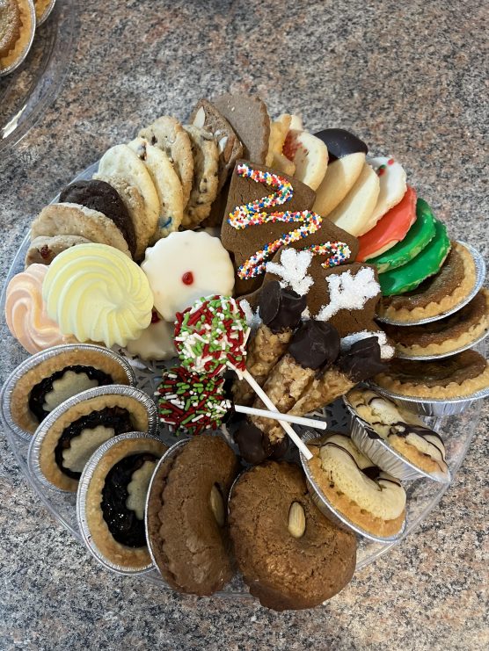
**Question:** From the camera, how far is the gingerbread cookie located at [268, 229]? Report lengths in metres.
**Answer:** 0.548

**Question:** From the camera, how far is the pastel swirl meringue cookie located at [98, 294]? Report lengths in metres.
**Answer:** 0.512

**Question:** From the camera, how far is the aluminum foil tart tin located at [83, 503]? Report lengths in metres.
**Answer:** 0.489

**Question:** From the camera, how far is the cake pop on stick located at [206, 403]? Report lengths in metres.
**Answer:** 0.522

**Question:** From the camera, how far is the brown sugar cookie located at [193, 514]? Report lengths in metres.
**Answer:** 0.479

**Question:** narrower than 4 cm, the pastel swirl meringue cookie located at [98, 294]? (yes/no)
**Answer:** No.

